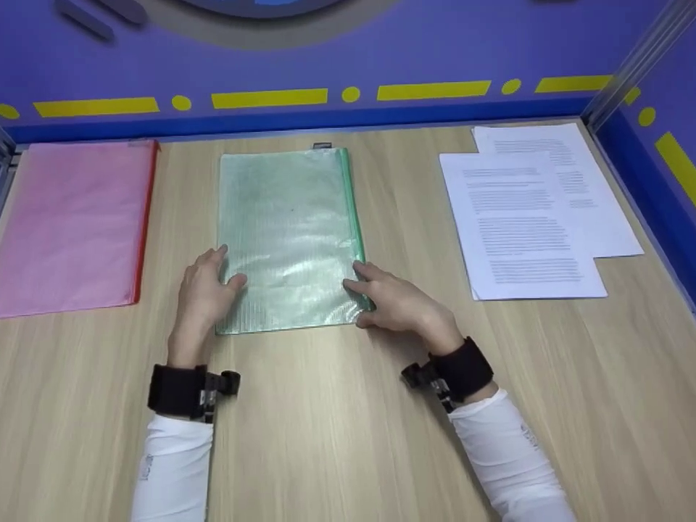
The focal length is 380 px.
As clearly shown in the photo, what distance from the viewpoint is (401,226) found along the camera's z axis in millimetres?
674

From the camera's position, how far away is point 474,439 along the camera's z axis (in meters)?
0.47

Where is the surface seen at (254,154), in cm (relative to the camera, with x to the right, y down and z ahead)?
(-17.9, -20.4, 71.6)

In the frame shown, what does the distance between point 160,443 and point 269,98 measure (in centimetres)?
59.9

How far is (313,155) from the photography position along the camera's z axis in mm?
724

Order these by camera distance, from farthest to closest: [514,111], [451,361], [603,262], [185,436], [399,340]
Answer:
[514,111] > [603,262] > [399,340] > [451,361] > [185,436]

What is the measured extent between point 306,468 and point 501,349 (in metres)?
0.32

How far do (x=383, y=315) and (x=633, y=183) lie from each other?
625mm

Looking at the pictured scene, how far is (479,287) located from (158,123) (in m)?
0.65

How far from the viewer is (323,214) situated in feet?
2.20

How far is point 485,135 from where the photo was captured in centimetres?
78.3

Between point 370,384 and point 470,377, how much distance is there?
142 mm

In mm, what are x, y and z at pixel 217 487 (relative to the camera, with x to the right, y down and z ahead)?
(-163, 283, 472)

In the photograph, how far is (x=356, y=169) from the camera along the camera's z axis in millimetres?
719

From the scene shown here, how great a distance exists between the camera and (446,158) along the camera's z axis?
0.75 meters

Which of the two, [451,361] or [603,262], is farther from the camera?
[603,262]

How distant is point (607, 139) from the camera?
858 millimetres

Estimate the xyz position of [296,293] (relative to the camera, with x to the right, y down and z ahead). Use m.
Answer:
(-0.081, 0.051, 0.601)

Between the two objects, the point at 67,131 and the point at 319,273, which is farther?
the point at 67,131

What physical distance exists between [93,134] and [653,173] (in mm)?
1060

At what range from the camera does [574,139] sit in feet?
2.58

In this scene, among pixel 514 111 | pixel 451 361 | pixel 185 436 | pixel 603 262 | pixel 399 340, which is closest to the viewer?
pixel 185 436

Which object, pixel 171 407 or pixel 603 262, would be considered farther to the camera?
pixel 603 262
